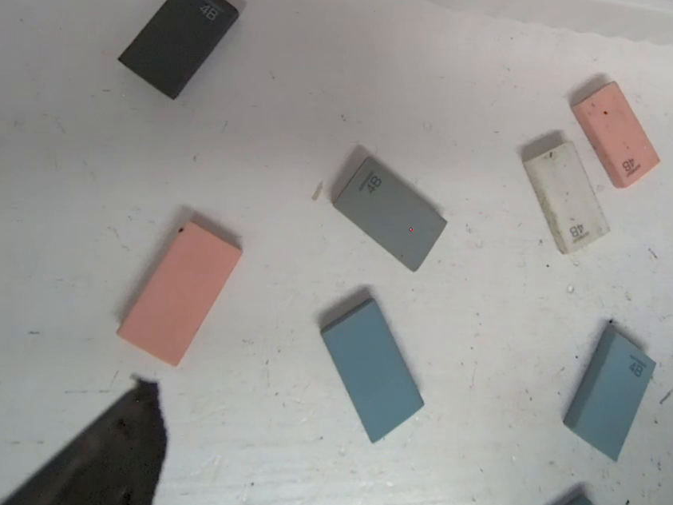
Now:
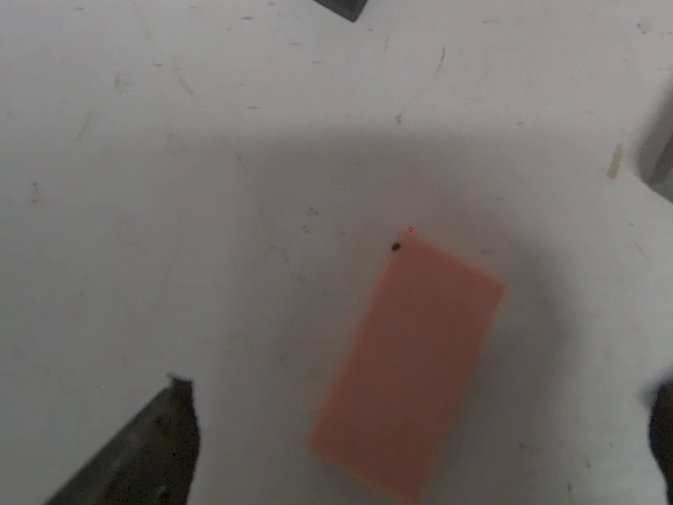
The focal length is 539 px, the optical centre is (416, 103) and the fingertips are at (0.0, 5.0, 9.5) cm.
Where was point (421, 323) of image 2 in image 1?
[190, 272]
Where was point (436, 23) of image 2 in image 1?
[224, 104]
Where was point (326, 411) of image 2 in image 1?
[130, 318]
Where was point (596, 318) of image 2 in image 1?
[294, 274]
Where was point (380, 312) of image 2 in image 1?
[167, 264]
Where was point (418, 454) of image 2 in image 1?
[180, 339]
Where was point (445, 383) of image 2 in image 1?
[200, 303]
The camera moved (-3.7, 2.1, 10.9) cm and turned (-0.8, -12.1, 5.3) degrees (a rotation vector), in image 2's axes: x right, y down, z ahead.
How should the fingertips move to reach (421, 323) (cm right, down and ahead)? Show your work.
Same point in image 1: (190, 272)
Lens distortion: small
With the camera's turn undone = (190, 272) rotated by (0.8, 12.1, -5.3) degrees = (330, 268)
Parallax in x = 330 − 421 = -91 px
Pixels from centre = 330 − 416 = -86 px
Depth = (focal length × move right − pixels from centre × move ahead) ÷ parallax = (539 × (-3.7) − (-86) × 10.9) ÷ (-91) = (-1994.3 − (-937.4)) ÷ (-91) = -1056.9 ÷ (-91) = 11.6 cm
Right of the camera ≈ 0.1 cm
Down from the camera ≈ 4.4 cm
From the fingertips = (right, down, depth) − fingertips = (0.1, 4.4, 11.6) − (0.0, 5.0, 9.5) = (0.1, -0.6, 2.1) cm
Between the fingers? no
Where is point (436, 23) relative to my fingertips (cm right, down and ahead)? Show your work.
Same point in image 1: (224, 104)
Lens distortion: small
With the camera's turn undone = (224, 104) rotated by (0.8, 12.1, -5.3) degrees = (345, 108)
Parallax in x = 345 − 436 = -91 px
Pixels from centre = 345 − 416 = -71 px
Depth = (focal length × move right − pixels from centre × move ahead) ÷ parallax = (539 × (-3.7) − (-71) × 10.9) ÷ (-91) = (-1994.3 − (-773.9)) ÷ (-91) = -1220.4 ÷ (-91) = 13.4 cm
Right of the camera = (x − centre x) × depth ÷ focal length = (436 − 416) × 13.4 ÷ 539 = 0.5 cm
Down from the camera = (y − centre y) × depth ÷ focal length = (23 − 103) × 13.4 ÷ 539 = -2.0 cm
From the fingertips = (right, down, depth) − fingertips = (0.5, -2.0, 13.4) − (0.0, 5.0, 9.5) = (0.5, -7.0, 3.9) cm
Between the fingers? no
